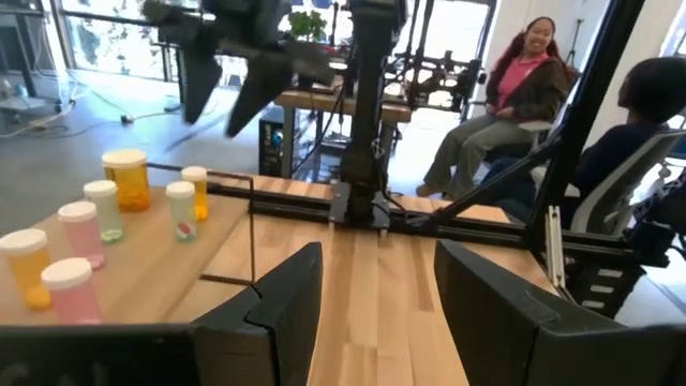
(1) depth of the spot at pixel (515, 310)
Measure in m.
Solution: ~0.06 metres
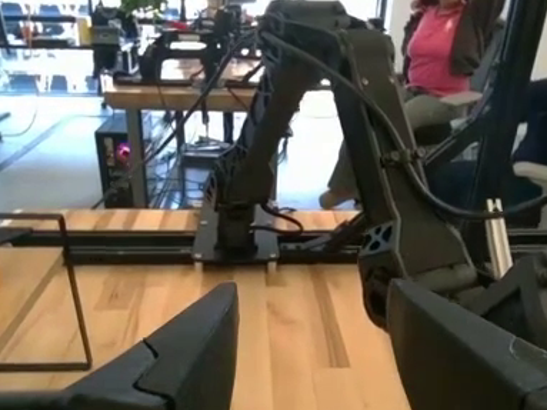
(2) depth of the spot at pixel (326, 345)
Measure in m.
Solution: ~0.54 metres
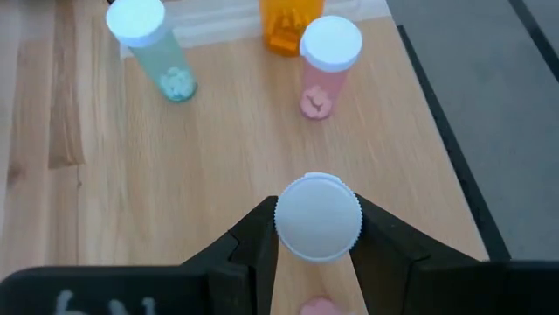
(3) depth of the spot at pixel (133, 254)
Measure in m.
Solution: ~0.15 metres
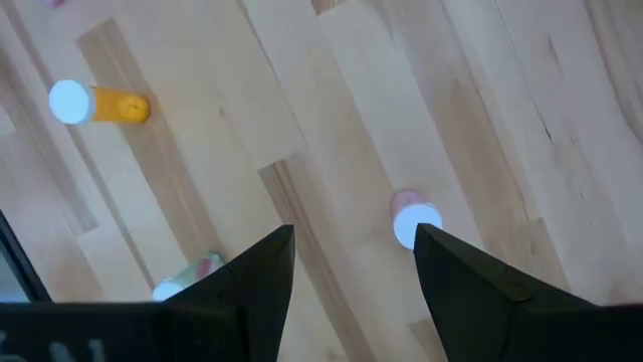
(4) depth of the spot at pixel (11, 62)
Measure in m.
Solution: ~0.26 metres
